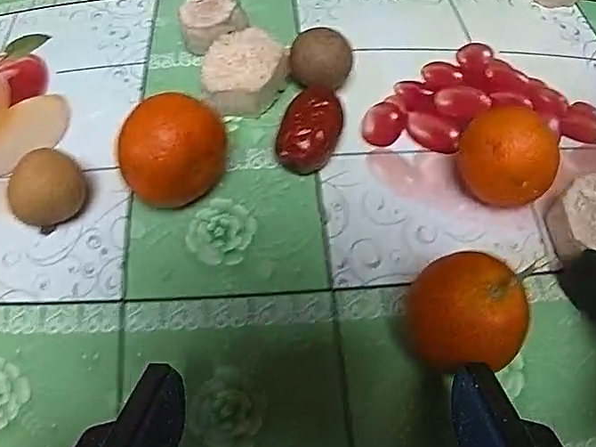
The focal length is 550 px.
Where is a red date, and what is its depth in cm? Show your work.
Pixel: (310, 127)
Endpoints: (293, 172), (326, 89)
Size in pixels = sqrt((326 - 293)^2 + (172 - 89)^2) = 89 px
Actual size: about 2.8 cm
Distance = focal length * actual size / size in pixels = 550 * 2.8 / 89 = 17.3 cm
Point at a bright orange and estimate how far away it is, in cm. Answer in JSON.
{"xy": [173, 143], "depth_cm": 13.9}
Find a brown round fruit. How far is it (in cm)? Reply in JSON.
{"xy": [44, 183], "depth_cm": 14.2}
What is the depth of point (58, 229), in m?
0.155
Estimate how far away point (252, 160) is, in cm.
17.1
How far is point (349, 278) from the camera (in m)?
0.152
